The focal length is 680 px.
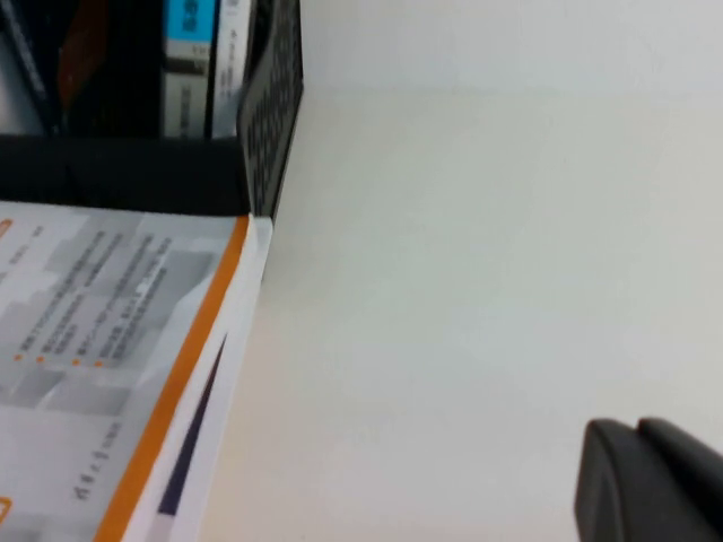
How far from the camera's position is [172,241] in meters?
0.307

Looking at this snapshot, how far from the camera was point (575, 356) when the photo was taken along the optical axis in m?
0.334

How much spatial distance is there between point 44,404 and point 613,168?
393mm

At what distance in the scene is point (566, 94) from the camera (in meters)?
0.567

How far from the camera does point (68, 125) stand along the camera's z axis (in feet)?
1.075

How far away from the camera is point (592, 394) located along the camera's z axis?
315 mm

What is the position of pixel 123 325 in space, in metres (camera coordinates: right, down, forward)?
(-0.088, 0.018, 0.264)

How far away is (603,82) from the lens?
56.6cm

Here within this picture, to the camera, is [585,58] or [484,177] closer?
[484,177]

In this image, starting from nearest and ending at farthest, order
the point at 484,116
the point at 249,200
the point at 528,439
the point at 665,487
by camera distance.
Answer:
the point at 665,487 < the point at 528,439 < the point at 249,200 < the point at 484,116

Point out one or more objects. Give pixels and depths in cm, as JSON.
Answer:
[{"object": "stand", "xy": [266, 113], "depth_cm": 38.9}]

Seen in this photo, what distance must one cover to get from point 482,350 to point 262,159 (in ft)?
0.535

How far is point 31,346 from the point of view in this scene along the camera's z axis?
0.256 m

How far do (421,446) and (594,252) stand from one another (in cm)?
17.8

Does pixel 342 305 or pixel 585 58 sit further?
pixel 585 58

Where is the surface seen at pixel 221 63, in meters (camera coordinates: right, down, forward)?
(-0.064, -0.106, 0.335)

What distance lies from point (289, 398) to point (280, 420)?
0.013 meters

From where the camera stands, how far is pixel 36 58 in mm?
376
